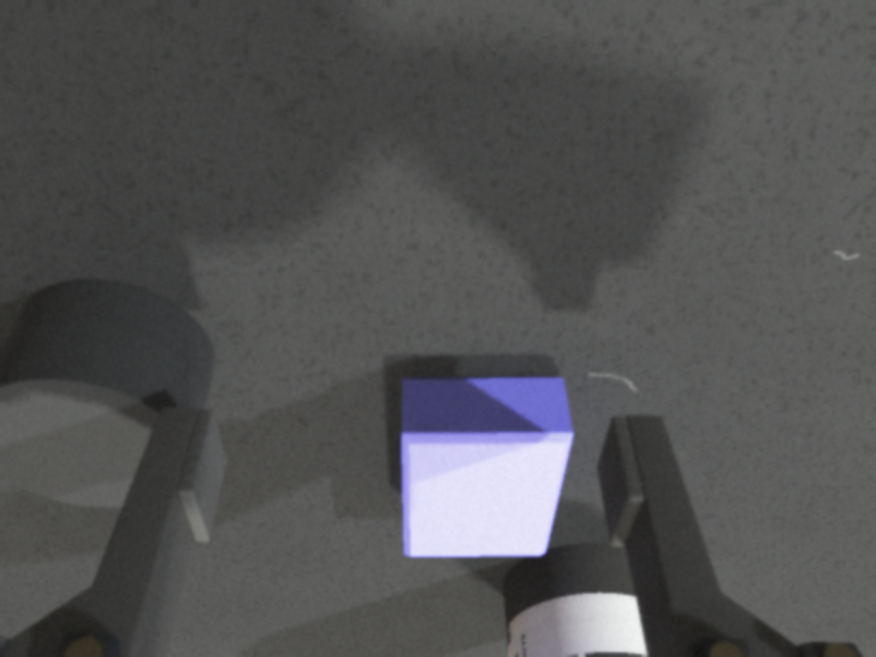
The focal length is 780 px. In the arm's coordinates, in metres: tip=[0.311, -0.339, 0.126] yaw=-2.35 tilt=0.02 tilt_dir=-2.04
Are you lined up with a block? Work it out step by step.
Block: pixel (481, 464)
Going straight down, the gripper lands at: (413, 322)
Error right in the picture ≈ 0.015 m
Error up in the picture ≈ -0.023 m
Picture right, in the arm's axes = (cos(yaw), sin(yaw)) = (cos(-2.35), sin(-2.35)) = (-0.703, -0.711)
Picture up, in the arm's axes = (-sin(yaw), cos(yaw)) = (0.711, -0.703)
Move = error right × picture right + error up × picture up = 0.015 × (-0.703, -0.711) + (-0.023) × (0.711, -0.703) = (-0.027, 0.006) m
Goal = tip + move = (0.311, -0.339) + (-0.027, 0.006) = (0.284, -0.333) m
Distance to move = √((-0.027)² + 0.006²) = 0.028 m
Lined up (within 0.02 m)? 0.028 ≥ 0.02, so no
